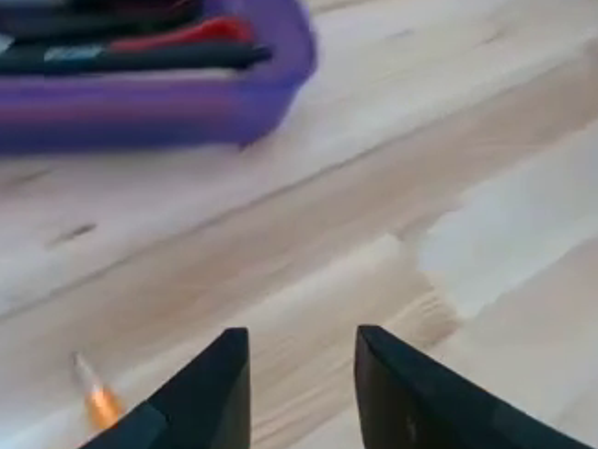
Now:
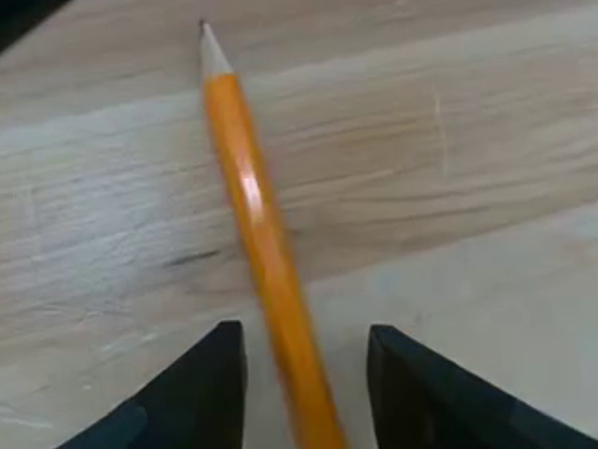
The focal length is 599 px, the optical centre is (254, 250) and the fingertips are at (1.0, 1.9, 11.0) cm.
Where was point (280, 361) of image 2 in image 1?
out of view
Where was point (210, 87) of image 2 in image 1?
[89, 397]
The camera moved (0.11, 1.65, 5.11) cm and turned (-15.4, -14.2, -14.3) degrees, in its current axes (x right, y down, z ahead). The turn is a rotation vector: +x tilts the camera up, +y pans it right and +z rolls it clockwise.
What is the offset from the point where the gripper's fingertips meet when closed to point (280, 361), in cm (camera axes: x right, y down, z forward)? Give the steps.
Same point in image 1: out of view, so can't triangulate
Depth ≈ 9.2 cm
Right of the camera = (x - centre x) · depth / focal length = (280 - 254) · 9.2 / 599 = 0.4 cm
Down from the camera = (y - centre y) · depth / focal length = (361 - 250) · 9.2 / 599 = 1.7 cm
Offset = (right, down, depth) - fingertips = (0.4, 1.7, 9.2) - (1.0, 1.9, 11.0) = (-0.6, -0.2, -1.8) cm
Between the fingers? yes
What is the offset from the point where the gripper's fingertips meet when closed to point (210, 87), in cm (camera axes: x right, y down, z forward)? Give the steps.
Same point in image 1: (89, 397)
Lens distortion: small
Corrected for the turn = (89, 397) rotated by (15.4, 14.2, 14.3) degrees = (233, 207)
Parallax in y = 207 - 87 = 120 px
Pixels from centre = 207 - 250 = -43 px
Depth = (focal length · move down - pixels from centre · move ahead) / parallax = (599 · 1.65 - (-43) · 5.11) / 120 = (988.35 - (-219.73)) / 120 = 1208.08 / 120 = 10.1 cm
Right of the camera = (x - centre x) · depth / focal length = (210 - 254) · 10.1 / 599 = -0.7 cm
Down from the camera = (y - centre y) · depth / focal length = (87 - 250) · 10.1 / 599 = -2.7 cm
Offset = (right, down, depth) - fingertips = (-0.7, -2.7, 10.1) - (1.0, 1.9, 11.0) = (-1.7, -4.6, -0.9) cm
Between the fingers? no
